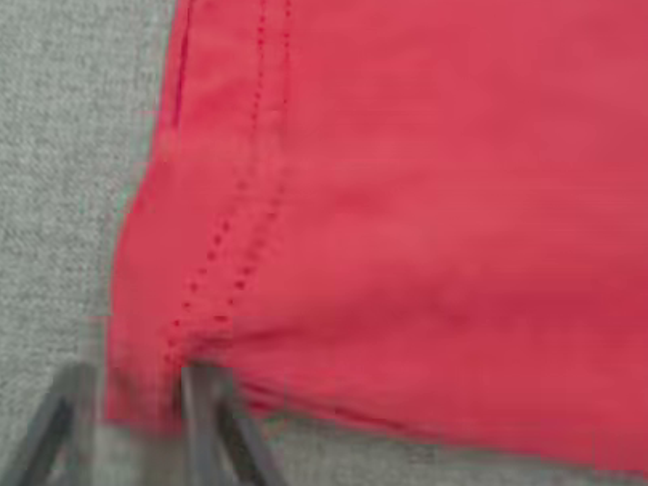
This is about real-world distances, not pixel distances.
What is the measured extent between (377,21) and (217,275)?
2.50 inches

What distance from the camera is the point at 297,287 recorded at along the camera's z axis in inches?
4.42

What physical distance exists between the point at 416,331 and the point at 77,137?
2.42 inches

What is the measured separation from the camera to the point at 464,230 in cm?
12.5

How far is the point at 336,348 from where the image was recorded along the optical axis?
0.115 metres

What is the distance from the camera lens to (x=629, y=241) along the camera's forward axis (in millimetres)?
134

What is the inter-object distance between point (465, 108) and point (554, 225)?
2.6cm

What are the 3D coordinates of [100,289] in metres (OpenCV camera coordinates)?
(-0.033, 0.007, 0.114)

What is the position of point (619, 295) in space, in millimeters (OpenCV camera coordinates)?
(43, 8, 131)

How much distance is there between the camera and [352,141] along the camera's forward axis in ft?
0.434

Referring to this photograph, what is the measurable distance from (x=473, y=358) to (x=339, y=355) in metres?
0.020

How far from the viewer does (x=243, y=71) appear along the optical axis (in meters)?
0.134

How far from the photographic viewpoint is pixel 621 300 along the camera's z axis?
0.131 meters

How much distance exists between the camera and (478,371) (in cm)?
12.0

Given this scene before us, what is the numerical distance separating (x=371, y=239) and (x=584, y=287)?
0.109 feet

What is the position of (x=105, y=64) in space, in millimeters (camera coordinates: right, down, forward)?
(-38, -31, 135)

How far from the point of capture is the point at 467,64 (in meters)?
0.148

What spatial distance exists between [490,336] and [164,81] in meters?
0.066
